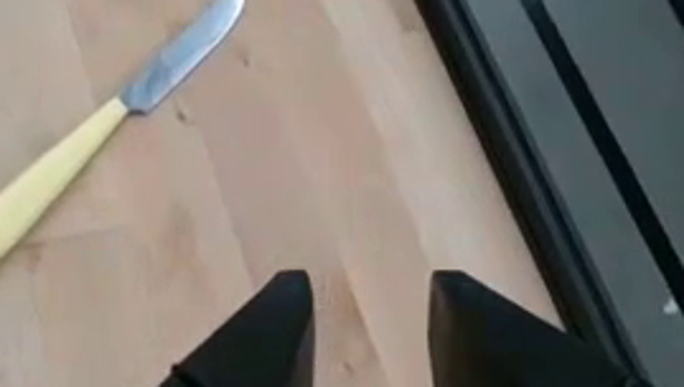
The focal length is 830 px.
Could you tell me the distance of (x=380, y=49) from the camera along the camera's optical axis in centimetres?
46.4

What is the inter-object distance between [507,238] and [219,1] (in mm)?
197

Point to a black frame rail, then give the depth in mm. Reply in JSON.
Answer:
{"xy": [486, 136], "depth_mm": 463}

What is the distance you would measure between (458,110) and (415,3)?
0.073 metres

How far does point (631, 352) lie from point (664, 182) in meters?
1.555

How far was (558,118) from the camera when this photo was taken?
70.66 inches

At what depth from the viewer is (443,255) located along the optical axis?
1.379 ft

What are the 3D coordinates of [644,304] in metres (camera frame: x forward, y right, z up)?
(1.679, 0.596, -0.217)

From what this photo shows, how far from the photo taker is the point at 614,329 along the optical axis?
431 millimetres

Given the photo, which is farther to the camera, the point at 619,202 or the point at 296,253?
the point at 619,202

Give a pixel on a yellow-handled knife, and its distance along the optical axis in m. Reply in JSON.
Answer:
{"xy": [95, 146], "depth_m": 0.356}

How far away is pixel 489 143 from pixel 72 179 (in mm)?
230

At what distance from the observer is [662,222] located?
71.18 inches

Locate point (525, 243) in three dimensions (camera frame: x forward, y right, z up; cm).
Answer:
(44.9, 9.7, -2.6)

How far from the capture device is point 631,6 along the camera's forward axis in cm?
210.7

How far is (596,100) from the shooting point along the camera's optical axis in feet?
6.160

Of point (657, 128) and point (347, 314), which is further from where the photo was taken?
point (657, 128)

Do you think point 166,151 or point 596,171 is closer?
point 166,151

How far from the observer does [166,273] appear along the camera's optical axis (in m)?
0.351
